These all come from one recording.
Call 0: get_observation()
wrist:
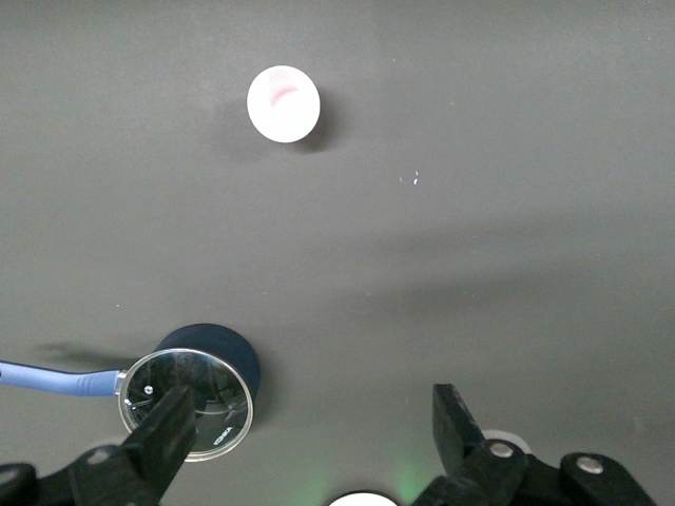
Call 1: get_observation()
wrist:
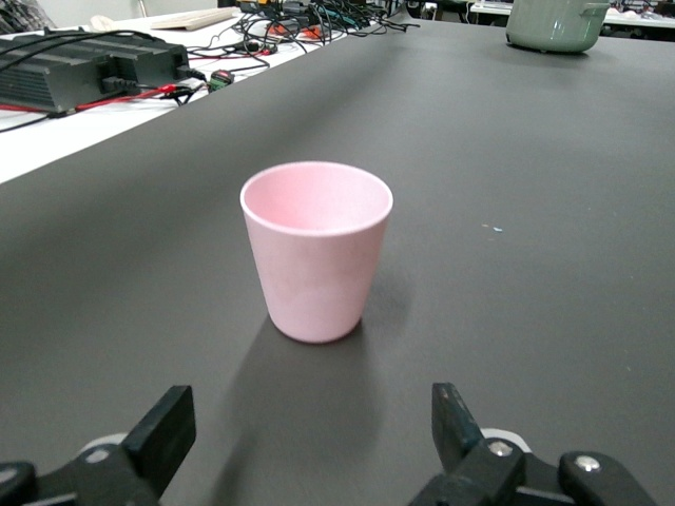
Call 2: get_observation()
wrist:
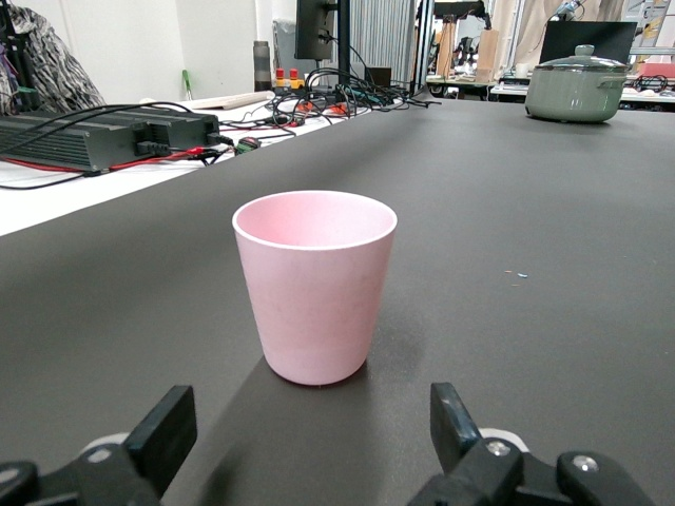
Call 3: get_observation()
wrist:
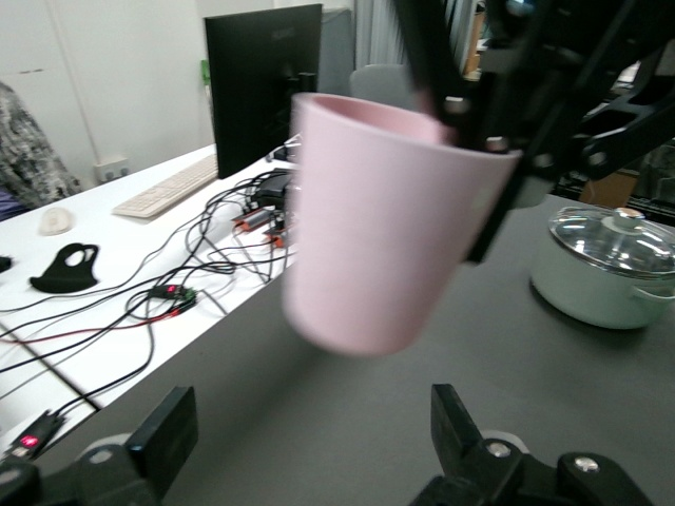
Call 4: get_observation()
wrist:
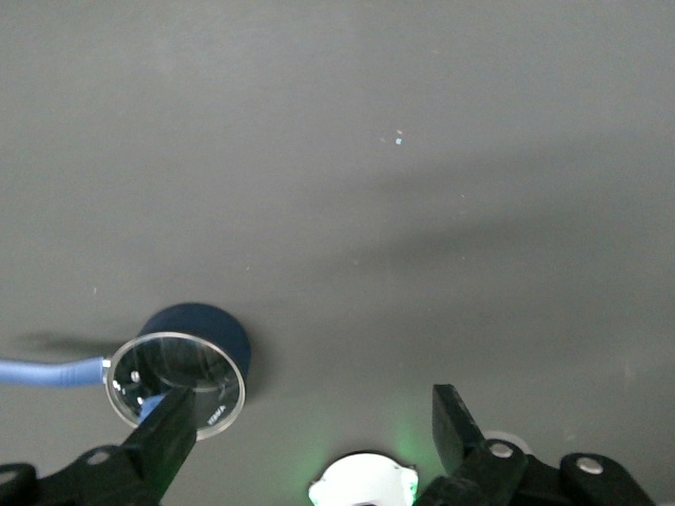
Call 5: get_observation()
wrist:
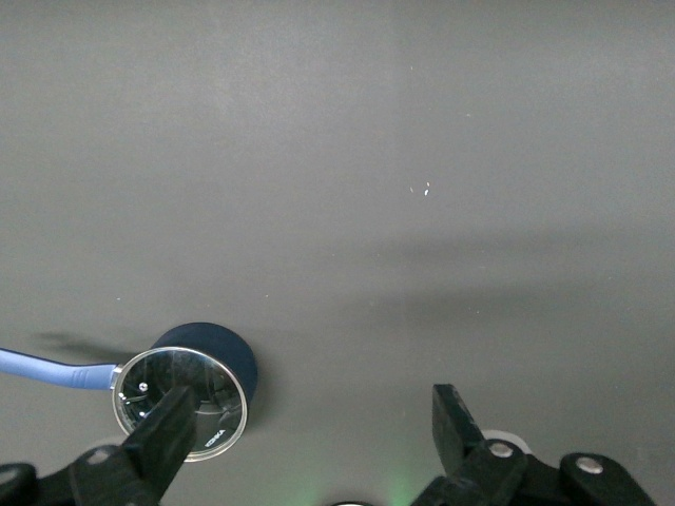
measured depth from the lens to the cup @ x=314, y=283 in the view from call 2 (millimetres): 169
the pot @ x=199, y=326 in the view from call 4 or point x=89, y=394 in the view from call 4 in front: pot @ x=199, y=326 in the view from call 4
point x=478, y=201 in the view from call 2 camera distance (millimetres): 480
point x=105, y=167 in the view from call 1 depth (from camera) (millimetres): 407
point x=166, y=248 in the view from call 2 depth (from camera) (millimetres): 347
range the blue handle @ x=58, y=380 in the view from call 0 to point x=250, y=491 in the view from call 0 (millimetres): 348
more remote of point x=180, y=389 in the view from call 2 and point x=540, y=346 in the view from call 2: point x=540, y=346 in the view from call 2
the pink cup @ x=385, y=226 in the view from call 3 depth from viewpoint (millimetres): 148
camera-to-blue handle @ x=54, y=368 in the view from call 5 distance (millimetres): 512
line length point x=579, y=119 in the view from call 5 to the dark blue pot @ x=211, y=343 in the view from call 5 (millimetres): 544
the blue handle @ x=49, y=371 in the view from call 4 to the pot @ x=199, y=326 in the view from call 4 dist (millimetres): 188
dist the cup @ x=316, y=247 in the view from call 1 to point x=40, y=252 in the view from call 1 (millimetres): 230
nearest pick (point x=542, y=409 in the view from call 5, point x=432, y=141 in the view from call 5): point x=432, y=141 in the view from call 5
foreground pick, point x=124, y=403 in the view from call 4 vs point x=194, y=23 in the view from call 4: point x=194, y=23 in the view from call 4
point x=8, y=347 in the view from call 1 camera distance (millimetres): 220
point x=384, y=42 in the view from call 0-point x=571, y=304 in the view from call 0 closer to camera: point x=384, y=42 in the view from call 0
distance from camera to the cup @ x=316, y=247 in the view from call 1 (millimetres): 183
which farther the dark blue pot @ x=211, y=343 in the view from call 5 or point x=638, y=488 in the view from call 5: dark blue pot @ x=211, y=343 in the view from call 5
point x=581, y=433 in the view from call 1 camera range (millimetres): 194
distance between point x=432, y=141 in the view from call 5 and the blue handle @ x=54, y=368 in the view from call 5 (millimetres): 554
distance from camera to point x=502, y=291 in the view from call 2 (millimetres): 295
